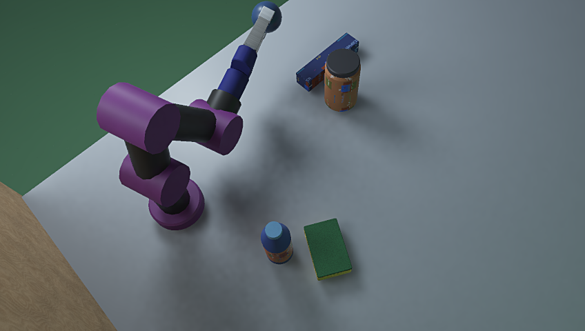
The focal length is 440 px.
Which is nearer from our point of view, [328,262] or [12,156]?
[328,262]

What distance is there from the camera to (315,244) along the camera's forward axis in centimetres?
87.6

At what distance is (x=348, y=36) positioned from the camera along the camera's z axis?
3.617ft

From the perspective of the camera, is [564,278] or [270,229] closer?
[270,229]

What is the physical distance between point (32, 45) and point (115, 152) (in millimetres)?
1506

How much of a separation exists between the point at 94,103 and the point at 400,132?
4.905 ft

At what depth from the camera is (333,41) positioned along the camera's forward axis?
3.769 ft

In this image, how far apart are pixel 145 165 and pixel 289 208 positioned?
325 millimetres

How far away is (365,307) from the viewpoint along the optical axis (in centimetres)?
84.7

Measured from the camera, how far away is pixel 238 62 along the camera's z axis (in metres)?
0.880

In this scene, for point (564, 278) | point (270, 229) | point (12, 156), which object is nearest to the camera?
point (270, 229)

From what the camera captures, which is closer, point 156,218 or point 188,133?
point 188,133

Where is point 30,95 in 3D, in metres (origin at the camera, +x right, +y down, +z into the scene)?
(-1.194, -0.318, 2.011)

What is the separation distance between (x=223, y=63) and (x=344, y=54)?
13.62 inches

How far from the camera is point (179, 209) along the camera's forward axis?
907 millimetres

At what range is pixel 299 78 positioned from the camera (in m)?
1.070

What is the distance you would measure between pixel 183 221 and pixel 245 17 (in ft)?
4.909

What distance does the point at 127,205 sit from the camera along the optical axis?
3.189 feet

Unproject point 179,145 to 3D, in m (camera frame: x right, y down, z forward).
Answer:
(-0.263, -0.046, 1.032)

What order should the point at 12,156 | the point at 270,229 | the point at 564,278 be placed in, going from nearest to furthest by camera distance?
the point at 270,229 → the point at 564,278 → the point at 12,156

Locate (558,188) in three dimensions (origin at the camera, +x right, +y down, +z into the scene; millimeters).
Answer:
(561, 49, 933)

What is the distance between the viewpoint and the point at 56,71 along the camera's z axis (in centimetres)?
206.6

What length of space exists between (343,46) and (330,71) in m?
0.185
